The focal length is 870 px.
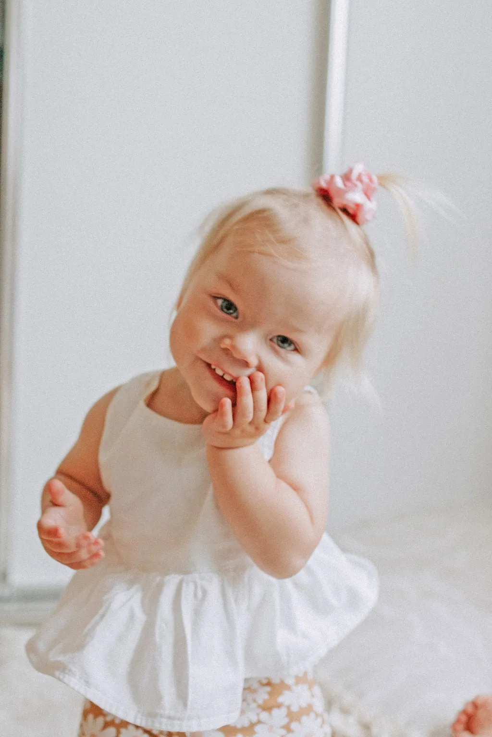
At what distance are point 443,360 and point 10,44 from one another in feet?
3.72

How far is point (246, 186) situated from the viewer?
1.78 m

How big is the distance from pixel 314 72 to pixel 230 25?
193mm

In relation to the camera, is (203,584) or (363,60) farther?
(363,60)

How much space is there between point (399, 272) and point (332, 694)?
37.3 inches

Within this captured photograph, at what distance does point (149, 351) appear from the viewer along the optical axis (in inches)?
69.9

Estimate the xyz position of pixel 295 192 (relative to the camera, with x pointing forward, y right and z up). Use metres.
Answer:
(0.97, 0.05, 0.20)

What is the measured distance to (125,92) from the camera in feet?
5.46

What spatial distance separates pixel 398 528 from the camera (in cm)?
193

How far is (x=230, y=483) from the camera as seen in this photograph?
33.9 inches

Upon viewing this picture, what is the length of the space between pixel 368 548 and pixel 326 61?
3.32 feet

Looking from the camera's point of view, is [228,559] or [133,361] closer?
[228,559]

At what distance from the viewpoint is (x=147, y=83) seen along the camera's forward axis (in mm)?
1675

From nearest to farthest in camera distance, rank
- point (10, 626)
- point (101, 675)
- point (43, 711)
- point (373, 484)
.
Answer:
point (101, 675)
point (43, 711)
point (10, 626)
point (373, 484)

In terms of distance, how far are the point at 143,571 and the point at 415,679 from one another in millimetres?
597

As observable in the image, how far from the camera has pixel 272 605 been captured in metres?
0.96

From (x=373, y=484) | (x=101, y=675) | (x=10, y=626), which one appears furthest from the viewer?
(x=373, y=484)

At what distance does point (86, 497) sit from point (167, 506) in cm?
12

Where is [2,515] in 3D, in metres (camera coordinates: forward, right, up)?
(1.73, -0.48, -0.29)

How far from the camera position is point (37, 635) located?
98 centimetres

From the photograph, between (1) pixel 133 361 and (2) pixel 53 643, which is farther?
(1) pixel 133 361

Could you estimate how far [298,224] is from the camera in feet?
2.97

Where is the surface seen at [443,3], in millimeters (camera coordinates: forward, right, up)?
(1835, 417, 770)
